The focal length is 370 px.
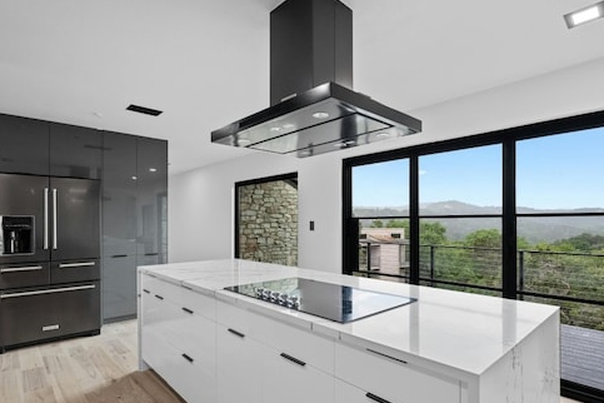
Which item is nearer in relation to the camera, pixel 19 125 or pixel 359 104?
pixel 359 104

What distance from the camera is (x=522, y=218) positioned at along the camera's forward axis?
9.65ft

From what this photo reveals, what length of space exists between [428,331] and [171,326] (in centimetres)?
190

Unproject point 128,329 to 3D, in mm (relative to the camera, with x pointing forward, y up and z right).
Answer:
(4248, -1505, -2024)

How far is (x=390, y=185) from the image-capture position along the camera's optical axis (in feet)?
13.2

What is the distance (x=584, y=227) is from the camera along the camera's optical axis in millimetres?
2669

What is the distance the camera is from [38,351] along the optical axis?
143 inches

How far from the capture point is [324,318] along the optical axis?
1.42 m

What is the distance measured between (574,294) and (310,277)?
204 centimetres

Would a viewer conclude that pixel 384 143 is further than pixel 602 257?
Yes

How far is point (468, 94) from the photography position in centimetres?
322

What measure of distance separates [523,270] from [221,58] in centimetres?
287

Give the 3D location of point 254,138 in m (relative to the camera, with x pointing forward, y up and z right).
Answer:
(2.20, 0.37, -0.28)

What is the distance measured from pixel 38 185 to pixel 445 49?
4012mm

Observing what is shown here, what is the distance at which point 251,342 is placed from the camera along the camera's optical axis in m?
1.74

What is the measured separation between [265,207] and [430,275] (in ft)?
12.5

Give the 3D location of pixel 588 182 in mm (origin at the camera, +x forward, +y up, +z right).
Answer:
(2681, 142, 2151)

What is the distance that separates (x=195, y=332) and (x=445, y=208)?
8.34ft

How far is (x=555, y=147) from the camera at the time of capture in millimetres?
2829

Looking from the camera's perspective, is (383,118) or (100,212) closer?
(383,118)

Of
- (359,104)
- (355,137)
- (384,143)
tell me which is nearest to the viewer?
(359,104)

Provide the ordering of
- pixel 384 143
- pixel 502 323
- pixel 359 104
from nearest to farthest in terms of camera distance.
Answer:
pixel 502 323, pixel 359 104, pixel 384 143

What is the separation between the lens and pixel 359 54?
2547 mm
